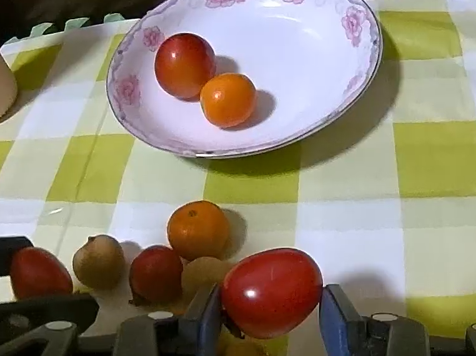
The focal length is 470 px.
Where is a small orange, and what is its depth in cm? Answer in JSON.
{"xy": [227, 98], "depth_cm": 27.6}
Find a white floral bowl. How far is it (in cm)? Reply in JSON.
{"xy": [295, 76], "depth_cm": 31.3}
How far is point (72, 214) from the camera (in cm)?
28.3
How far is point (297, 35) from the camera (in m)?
0.334
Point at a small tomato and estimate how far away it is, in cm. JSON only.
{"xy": [157, 272], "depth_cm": 22.9}
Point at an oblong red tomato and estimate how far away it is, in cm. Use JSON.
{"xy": [39, 273], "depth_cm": 17.5}
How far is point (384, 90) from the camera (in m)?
0.302
